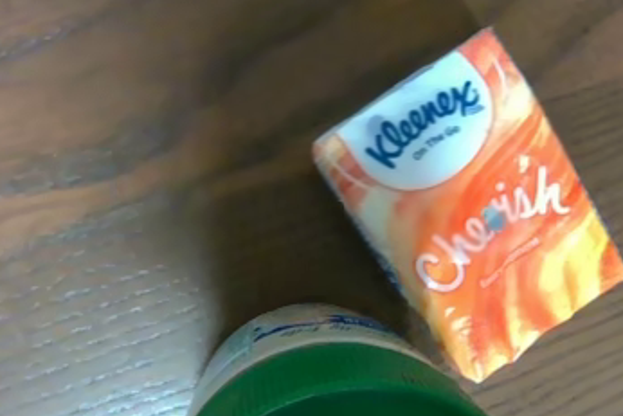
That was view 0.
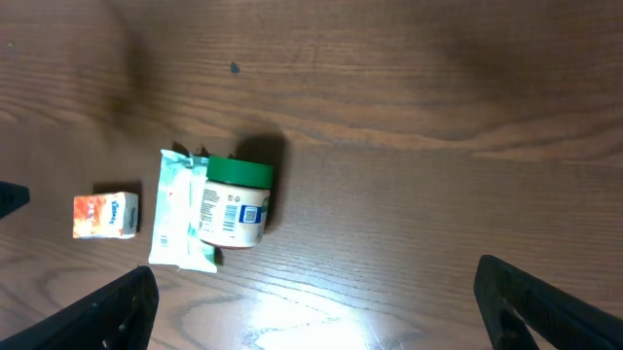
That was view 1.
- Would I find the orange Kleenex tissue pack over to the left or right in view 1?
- left
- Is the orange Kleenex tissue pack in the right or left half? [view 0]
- right
